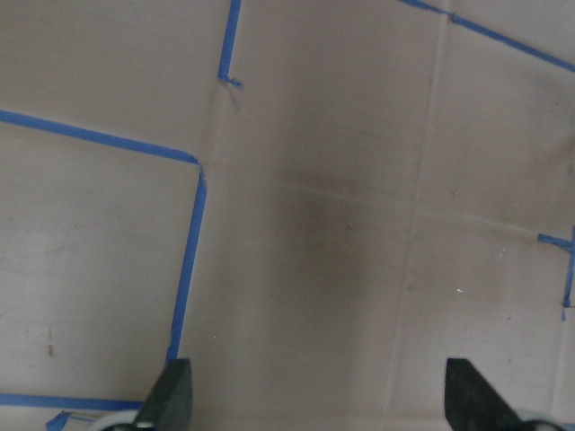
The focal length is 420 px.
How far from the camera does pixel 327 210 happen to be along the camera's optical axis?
441 millimetres

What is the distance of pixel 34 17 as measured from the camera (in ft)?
1.17

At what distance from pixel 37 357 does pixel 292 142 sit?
0.30m

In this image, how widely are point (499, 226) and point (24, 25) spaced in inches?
21.23

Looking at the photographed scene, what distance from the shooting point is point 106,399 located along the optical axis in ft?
1.22

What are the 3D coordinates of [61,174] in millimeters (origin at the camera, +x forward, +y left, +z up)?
(362, 198, 37)

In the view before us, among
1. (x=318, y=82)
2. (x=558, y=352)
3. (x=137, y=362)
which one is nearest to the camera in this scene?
(x=137, y=362)

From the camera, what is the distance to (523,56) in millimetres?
533

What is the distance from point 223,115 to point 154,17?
0.11 metres

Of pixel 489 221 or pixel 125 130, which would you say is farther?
pixel 489 221

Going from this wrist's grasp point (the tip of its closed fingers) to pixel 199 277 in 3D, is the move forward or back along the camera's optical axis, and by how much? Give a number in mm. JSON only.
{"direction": "forward", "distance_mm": 238}

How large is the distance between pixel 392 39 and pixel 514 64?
0.18 meters

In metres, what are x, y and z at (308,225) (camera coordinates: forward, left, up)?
(0.434, -0.020, -0.009)

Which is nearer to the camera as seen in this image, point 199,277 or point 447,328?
point 199,277

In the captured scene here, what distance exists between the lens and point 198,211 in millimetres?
398

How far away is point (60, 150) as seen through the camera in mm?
362

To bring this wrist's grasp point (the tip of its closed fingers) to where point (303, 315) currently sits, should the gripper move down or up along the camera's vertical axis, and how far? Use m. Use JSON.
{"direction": "down", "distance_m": 0.044}

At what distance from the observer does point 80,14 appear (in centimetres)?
36.9

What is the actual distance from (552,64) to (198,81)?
0.47 metres

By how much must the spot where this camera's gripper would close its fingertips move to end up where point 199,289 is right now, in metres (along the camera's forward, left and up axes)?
(0.237, 0.098, -0.012)

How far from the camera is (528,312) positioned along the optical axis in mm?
525

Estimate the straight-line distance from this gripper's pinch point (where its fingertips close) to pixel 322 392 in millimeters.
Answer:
304

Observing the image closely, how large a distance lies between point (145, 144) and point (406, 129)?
0.28 m

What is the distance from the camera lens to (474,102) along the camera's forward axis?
1.658 ft

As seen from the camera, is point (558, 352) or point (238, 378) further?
point (558, 352)

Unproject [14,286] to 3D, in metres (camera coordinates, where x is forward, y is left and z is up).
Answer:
(0.350, 0.231, -0.059)

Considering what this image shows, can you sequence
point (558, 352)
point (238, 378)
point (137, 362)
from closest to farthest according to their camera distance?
point (137, 362) → point (238, 378) → point (558, 352)
